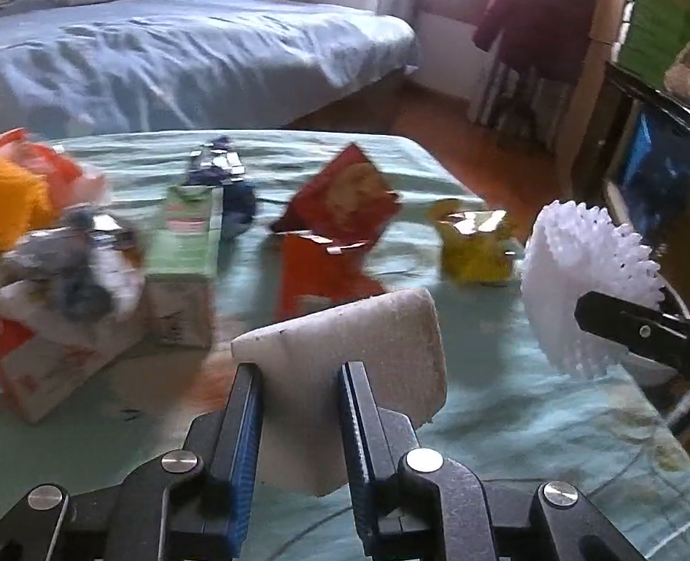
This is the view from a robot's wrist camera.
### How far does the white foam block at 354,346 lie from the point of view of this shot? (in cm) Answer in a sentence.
The range from the camera to the white foam block at 354,346 is 12.6cm.

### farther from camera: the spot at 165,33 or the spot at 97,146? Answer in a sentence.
Ranking the spot at 165,33 and the spot at 97,146 by depth, the farther comes out as the spot at 165,33.

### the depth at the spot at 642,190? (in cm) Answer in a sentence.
Seen from the camera, the spot at 642,190 lies at a depth of 93.2cm.

